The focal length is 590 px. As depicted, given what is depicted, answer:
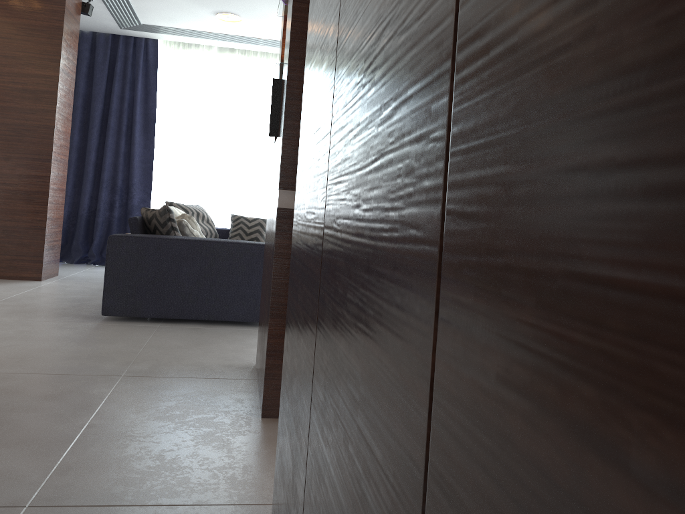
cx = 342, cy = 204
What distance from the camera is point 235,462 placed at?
5.23 feet

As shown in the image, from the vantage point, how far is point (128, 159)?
661 cm

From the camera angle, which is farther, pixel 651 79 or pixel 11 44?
pixel 11 44

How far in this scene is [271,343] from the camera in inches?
77.5

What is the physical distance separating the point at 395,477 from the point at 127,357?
249 cm

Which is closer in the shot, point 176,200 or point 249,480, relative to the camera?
point 249,480

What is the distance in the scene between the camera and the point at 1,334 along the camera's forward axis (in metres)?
2.88

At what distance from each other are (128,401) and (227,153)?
4.95 meters

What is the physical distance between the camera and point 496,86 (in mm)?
287

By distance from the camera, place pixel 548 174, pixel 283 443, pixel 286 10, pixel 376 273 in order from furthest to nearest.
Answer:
pixel 286 10 > pixel 283 443 > pixel 376 273 > pixel 548 174

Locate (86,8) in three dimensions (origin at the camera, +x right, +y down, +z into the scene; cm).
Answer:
(-236, -180, 544)

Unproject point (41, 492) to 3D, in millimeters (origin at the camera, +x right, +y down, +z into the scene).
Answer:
(-691, 661, 1357)

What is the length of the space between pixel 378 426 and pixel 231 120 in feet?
21.5

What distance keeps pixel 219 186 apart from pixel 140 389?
4709mm

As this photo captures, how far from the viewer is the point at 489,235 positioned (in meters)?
0.28

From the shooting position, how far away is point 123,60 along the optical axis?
259 inches

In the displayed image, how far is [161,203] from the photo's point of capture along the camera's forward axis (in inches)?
264

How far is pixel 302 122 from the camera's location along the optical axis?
4.29ft

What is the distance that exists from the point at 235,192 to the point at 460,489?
6.70m

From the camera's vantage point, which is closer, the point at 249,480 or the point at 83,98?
the point at 249,480

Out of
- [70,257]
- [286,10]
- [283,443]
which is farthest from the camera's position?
[70,257]

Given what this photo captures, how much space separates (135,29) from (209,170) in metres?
1.69

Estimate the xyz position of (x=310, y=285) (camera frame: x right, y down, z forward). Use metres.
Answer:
(-0.05, 0.13, 0.94)
